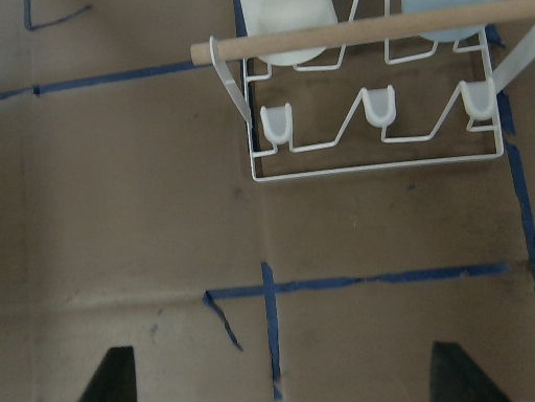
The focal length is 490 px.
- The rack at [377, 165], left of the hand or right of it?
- Right.
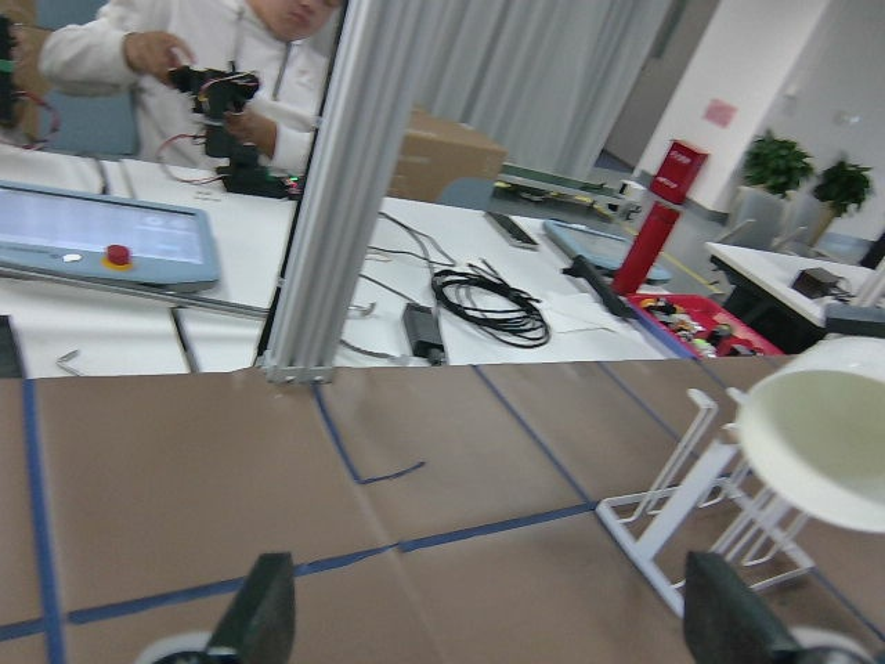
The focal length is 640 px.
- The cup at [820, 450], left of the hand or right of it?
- Right.
